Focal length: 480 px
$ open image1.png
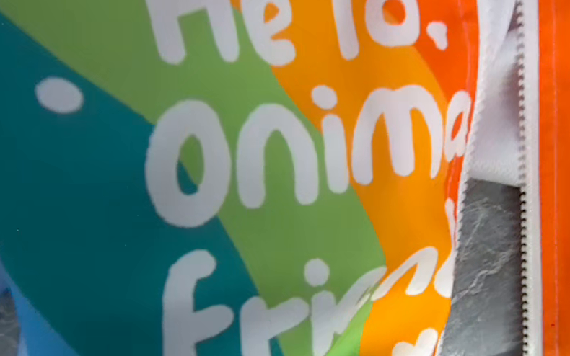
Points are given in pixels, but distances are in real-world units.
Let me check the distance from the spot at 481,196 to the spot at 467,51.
approximately 6.5 cm
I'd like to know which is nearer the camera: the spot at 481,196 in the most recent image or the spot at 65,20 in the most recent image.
the spot at 65,20 in the most recent image
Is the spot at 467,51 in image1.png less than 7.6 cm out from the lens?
nope
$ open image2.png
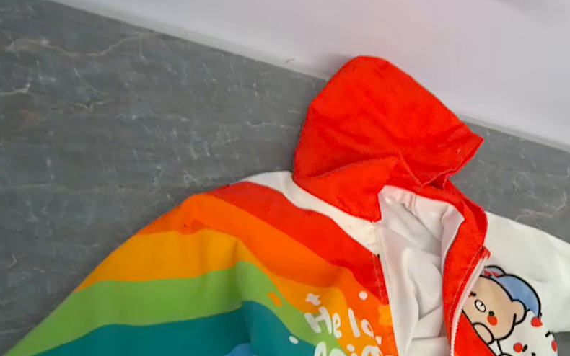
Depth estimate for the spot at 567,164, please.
approximately 74.1 cm
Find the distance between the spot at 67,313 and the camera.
approximately 39.9 cm
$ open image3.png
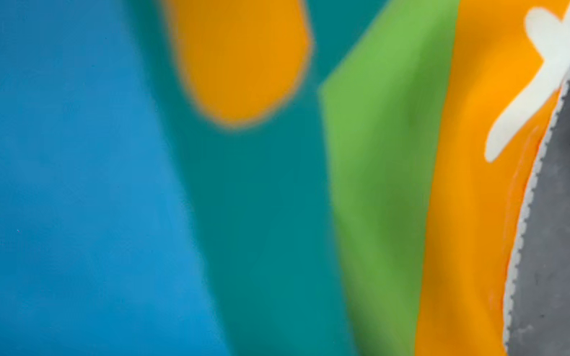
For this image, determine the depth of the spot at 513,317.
approximately 10.6 cm
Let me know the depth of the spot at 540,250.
approximately 11.1 cm
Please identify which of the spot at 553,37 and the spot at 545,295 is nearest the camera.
the spot at 553,37
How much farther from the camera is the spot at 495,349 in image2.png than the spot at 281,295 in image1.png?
30.0 cm
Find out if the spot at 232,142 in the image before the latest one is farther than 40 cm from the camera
yep
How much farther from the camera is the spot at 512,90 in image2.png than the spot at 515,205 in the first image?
54.0 cm
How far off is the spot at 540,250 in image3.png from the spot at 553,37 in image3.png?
approximately 5.5 cm
